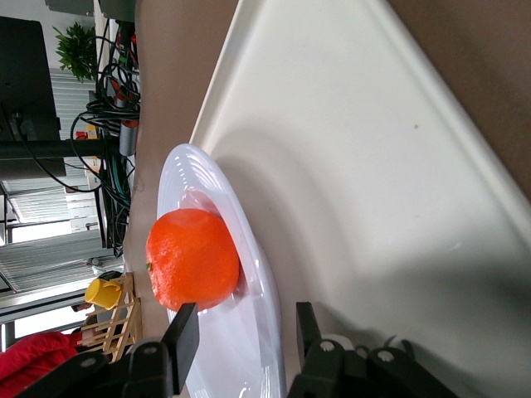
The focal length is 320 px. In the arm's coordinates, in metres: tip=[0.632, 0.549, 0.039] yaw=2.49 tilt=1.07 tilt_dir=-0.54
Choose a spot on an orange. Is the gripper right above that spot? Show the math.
Orange: at (192, 269)
Going straight down, the gripper lands at: (297, 301)
Error right in the picture ~ -0.060 m
Error up in the picture ~ 0.006 m
Picture right, in the arm's axes = (cos(yaw), sin(yaw)) = (cos(2.49), sin(2.49)) = (-0.795, 0.606)
Picture up, in the arm's axes = (-sin(yaw), cos(yaw)) = (-0.606, -0.795)
Move = error right * picture right + error up * picture up = -0.060 * (-0.795, 0.606) + 0.006 * (-0.606, -0.795) = (0.044, -0.041) m
Goal = tip + move = (0.632, 0.549) + (0.044, -0.041) = (0.676, 0.508) m
Distance to move = sqrt(0.044**2 + (-0.041)**2) = 0.060 m
Lined up (within 0.02 m)? 0.060 >= 0.02, so no
